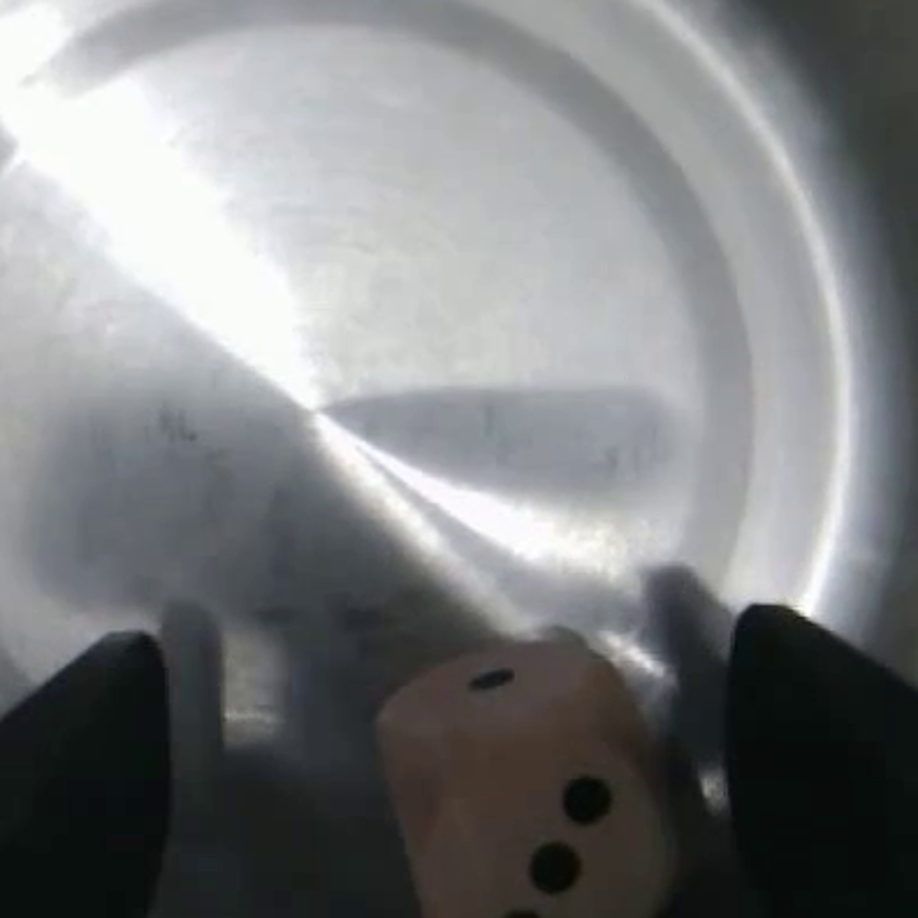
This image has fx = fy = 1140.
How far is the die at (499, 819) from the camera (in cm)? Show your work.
True size ≈ 2.9 cm
Edges: (405, 845), (665, 776)
Size in the image = √((665 - 405)² + (845 - 776)²) = 269 px
Distance from the camera = focal length × true size / size in the image = 1140 × 2.9 / 269 = 12.3 cm
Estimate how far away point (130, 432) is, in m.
0.148
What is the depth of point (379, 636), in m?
0.148
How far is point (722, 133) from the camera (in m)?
0.147
